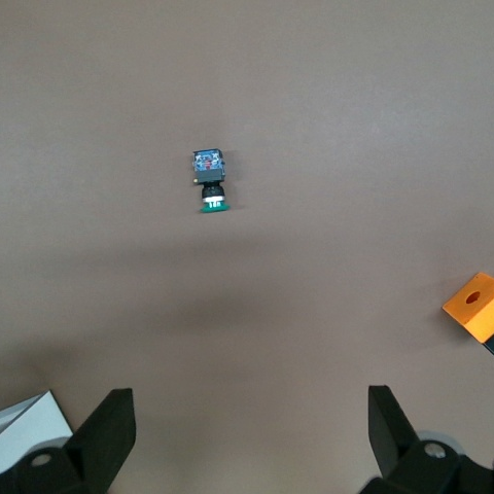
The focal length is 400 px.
Say whether the arm needs to shift left or right to align with the orange cube.
Right.
What is the distance between the camera and the orange cube, in cm?
Approx. 47.9 cm.
